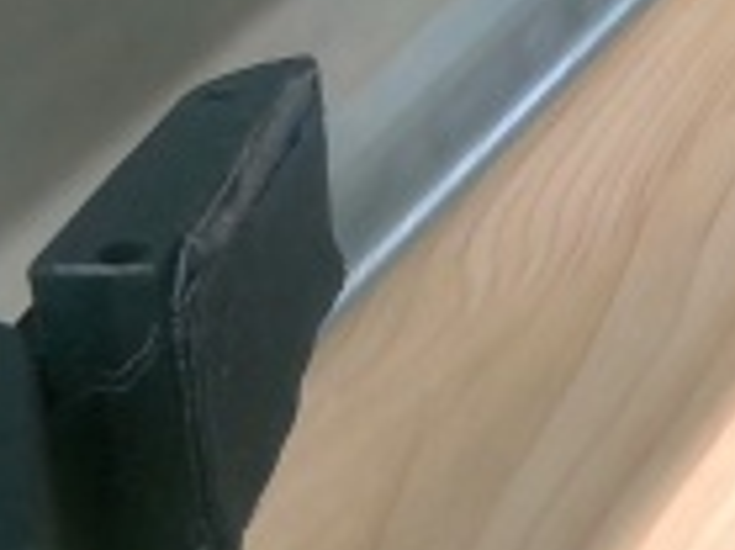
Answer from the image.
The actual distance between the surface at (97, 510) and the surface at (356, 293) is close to two hundred two millimetres.
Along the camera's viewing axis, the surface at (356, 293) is two hundred eighty-five millimetres out.
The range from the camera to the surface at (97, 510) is eighty-four millimetres.
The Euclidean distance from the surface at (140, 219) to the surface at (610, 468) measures one hundred ninety-six millimetres.
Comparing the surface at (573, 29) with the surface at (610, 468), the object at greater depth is the surface at (573, 29).
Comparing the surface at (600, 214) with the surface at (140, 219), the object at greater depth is the surface at (600, 214).
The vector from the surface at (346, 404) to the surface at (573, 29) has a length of one hundred fifteen millimetres.
